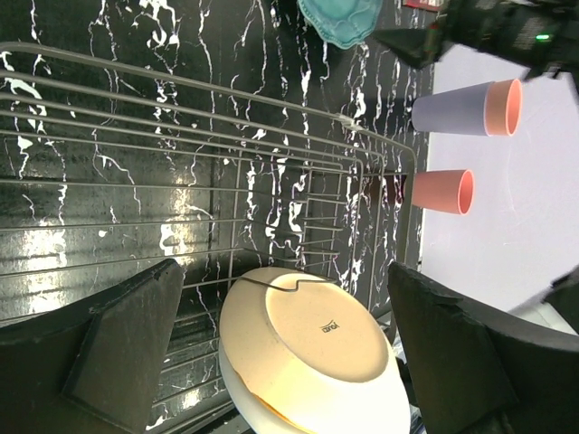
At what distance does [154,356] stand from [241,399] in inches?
7.33

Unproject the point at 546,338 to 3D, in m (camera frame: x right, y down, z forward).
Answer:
(0.050, 0.023, 0.068)

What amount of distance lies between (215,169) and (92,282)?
15.0cm

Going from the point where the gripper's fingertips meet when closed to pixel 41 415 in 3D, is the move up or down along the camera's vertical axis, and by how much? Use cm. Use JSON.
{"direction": "down", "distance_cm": 1.7}

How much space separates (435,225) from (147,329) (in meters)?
0.800

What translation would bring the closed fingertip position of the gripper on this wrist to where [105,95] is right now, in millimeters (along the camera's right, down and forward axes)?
(-119, -101, 78)

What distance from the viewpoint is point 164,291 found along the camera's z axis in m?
0.124

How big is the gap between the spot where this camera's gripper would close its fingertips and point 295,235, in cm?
30.5

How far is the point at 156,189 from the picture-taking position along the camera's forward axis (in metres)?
0.311

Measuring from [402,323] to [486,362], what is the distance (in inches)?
2.14

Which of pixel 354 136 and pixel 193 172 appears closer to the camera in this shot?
pixel 193 172

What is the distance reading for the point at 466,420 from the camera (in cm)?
8.4

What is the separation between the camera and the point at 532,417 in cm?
6.5

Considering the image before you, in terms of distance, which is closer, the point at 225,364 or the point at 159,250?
the point at 225,364

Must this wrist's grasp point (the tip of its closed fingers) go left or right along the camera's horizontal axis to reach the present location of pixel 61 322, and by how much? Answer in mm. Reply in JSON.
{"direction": "left", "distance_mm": 49}

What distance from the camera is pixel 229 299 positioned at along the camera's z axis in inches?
13.23

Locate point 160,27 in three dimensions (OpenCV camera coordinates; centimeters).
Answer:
(-11.0, -16.3, 29.4)

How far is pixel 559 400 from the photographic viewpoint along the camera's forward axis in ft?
0.189

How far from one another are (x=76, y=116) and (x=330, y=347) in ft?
0.915

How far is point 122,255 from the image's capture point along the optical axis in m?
0.296

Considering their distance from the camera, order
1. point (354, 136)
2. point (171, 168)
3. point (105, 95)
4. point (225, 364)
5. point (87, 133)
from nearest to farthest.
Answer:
point (105, 95), point (87, 133), point (225, 364), point (171, 168), point (354, 136)

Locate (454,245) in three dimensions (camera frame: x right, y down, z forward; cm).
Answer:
(36.9, 5.7, 79.1)

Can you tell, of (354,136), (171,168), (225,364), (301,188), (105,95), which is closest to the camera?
(105,95)

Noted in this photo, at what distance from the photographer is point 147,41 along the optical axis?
28.8 cm

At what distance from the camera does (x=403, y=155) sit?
64.3 centimetres

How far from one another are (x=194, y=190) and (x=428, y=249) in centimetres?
64.9

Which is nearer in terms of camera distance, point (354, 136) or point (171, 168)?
point (171, 168)
